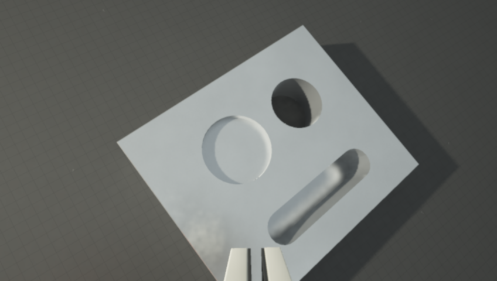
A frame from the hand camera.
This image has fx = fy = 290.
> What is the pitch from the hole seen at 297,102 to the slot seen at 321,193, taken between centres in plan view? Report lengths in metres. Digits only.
0.074
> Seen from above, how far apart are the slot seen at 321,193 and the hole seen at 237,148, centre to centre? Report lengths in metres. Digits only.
0.072
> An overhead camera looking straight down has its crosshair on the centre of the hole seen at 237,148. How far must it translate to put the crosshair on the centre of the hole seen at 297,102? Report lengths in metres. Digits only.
0.063
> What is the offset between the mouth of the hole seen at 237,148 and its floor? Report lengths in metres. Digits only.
0.006
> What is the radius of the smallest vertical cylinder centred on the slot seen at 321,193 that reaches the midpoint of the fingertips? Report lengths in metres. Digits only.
0.079
